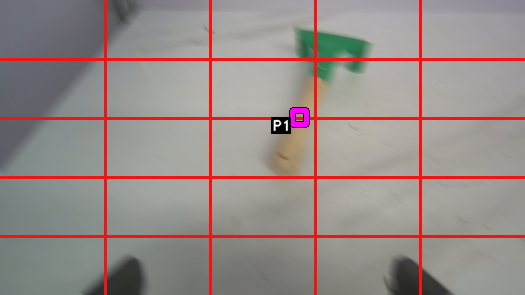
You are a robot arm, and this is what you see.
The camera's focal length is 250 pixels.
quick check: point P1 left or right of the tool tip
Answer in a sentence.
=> I'm going with right.
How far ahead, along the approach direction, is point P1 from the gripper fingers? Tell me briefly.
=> Close to 4.9 in.
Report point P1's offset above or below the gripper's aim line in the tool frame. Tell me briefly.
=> About 0.1 in up.
